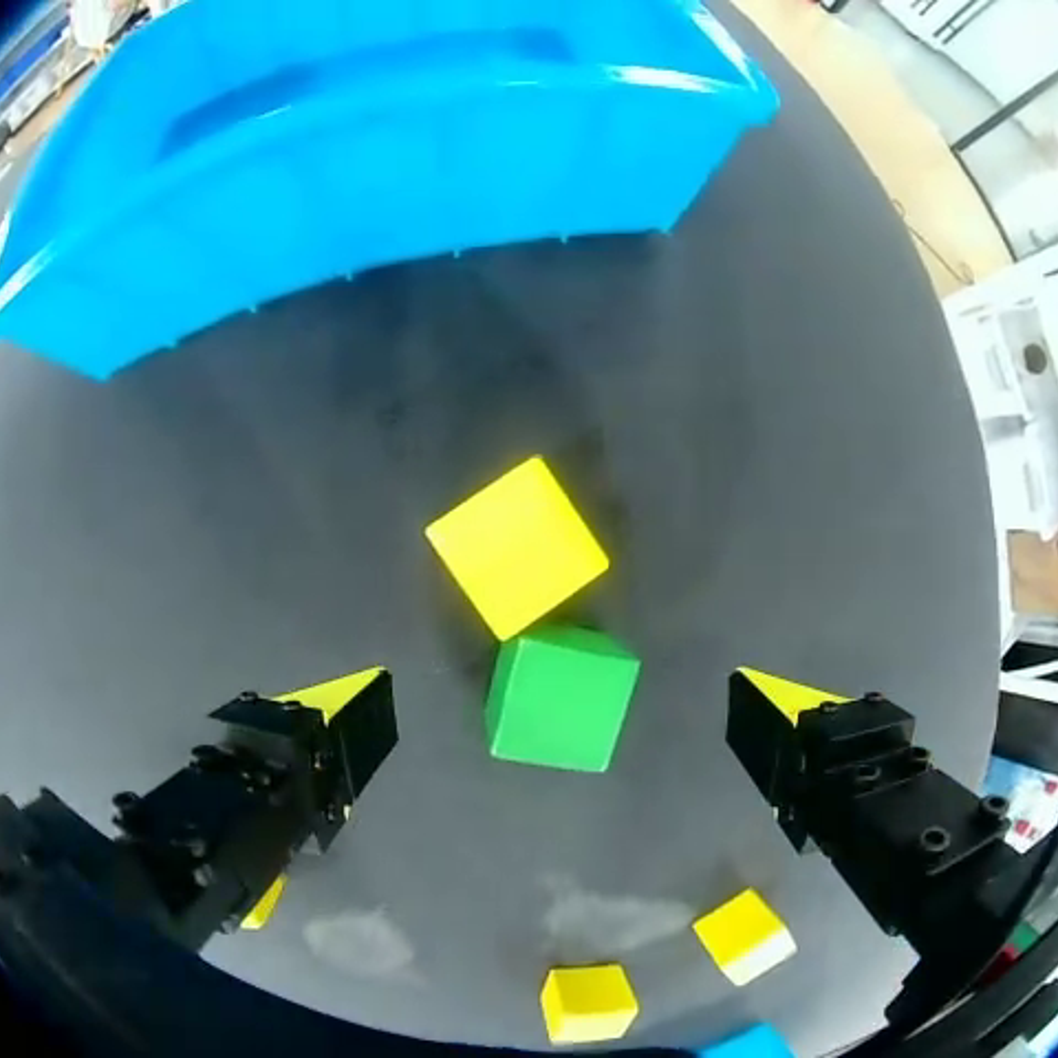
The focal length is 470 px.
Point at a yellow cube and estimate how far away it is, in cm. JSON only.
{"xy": [516, 545], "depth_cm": 9.7}
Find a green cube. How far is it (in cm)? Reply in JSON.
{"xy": [560, 684], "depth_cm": 9.8}
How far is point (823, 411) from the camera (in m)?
0.14
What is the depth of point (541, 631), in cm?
10.9
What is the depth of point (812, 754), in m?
0.07
